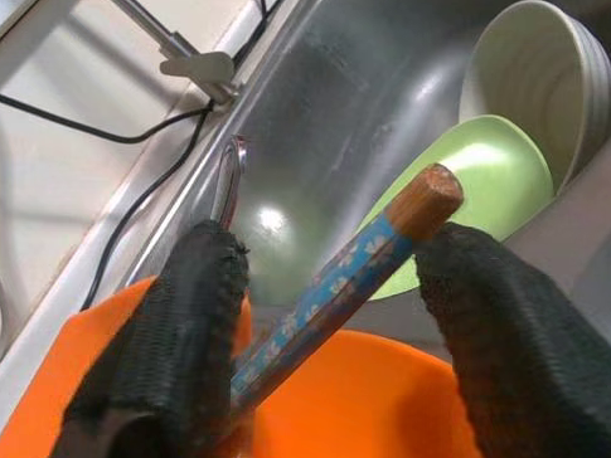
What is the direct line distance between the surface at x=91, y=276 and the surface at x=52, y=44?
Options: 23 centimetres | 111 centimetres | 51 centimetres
23 centimetres

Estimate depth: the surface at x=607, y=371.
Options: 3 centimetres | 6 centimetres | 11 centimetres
6 centimetres

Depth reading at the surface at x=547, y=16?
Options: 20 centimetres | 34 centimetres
34 centimetres

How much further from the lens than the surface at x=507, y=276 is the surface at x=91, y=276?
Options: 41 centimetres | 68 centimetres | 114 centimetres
41 centimetres

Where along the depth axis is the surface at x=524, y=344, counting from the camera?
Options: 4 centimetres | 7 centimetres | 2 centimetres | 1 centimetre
7 centimetres

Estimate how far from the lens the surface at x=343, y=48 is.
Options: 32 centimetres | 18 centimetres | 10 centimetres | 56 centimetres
56 centimetres

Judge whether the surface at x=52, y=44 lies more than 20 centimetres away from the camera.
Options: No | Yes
Yes

